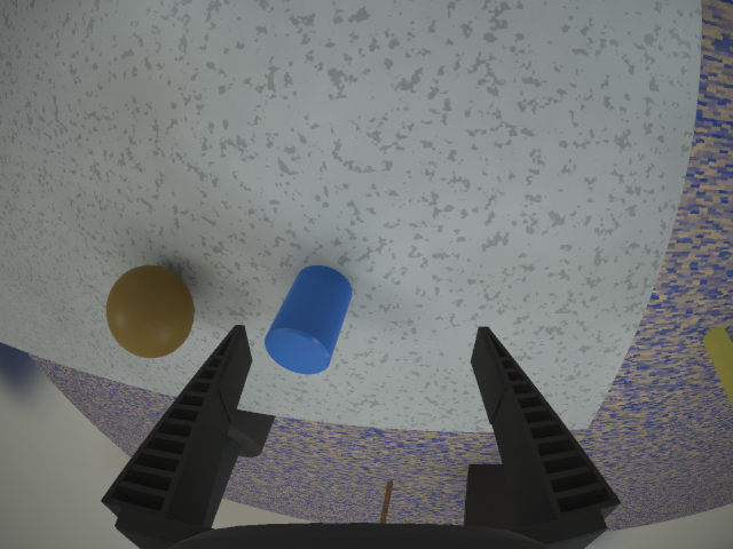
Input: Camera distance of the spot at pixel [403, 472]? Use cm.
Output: 233.1 centimetres
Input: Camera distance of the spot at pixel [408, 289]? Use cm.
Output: 22.1 centimetres
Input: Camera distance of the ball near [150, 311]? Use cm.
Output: 20.8 centimetres
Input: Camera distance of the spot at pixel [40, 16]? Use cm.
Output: 13.6 centimetres
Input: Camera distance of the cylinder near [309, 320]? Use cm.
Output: 18.6 centimetres
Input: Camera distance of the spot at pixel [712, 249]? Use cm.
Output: 92.1 centimetres
